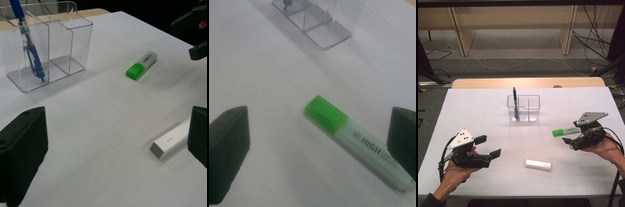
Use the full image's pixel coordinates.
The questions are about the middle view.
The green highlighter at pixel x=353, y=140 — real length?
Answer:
122 millimeters
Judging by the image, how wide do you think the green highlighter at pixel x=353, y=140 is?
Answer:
27 millimeters
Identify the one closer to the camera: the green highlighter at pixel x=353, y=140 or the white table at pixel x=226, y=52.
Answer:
The green highlighter
